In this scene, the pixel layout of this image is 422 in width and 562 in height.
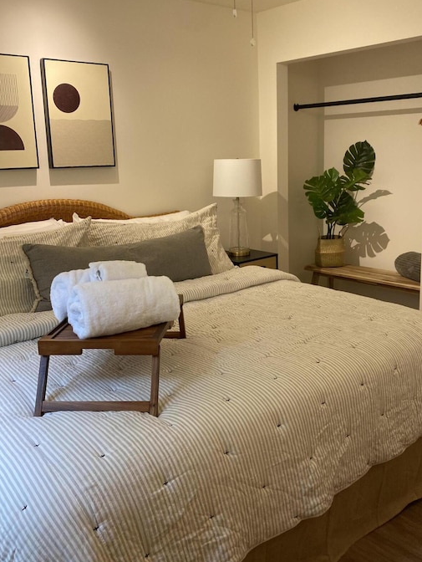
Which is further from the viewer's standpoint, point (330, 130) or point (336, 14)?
point (330, 130)

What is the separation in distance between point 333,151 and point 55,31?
2419 mm

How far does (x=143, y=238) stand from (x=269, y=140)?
1690mm

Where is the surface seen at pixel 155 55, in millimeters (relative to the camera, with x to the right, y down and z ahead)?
(-370, -1491, 3590)

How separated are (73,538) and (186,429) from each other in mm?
404

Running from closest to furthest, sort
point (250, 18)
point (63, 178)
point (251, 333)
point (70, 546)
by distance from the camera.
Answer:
point (70, 546)
point (251, 333)
point (63, 178)
point (250, 18)

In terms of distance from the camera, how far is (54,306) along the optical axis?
6.14 feet

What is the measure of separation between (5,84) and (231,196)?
1561mm

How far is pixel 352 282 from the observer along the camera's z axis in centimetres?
460

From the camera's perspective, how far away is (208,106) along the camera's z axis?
155 inches

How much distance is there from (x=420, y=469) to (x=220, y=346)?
39.7 inches

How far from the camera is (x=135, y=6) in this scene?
344cm

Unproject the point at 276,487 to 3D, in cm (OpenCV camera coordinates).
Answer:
(19, 61, 165)

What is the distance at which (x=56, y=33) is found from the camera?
3.16 meters

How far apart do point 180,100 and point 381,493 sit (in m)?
2.77

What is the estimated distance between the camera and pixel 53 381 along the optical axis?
187 centimetres

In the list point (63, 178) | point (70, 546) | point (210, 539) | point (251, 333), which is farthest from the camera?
point (63, 178)

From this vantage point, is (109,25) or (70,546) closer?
(70,546)

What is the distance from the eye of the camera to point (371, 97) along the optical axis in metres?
4.20

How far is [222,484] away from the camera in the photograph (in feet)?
5.01

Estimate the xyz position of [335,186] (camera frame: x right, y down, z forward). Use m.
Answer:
(0.92, -0.70, 4.03)

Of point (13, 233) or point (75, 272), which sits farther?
point (13, 233)

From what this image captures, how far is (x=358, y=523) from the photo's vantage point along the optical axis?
6.80 ft
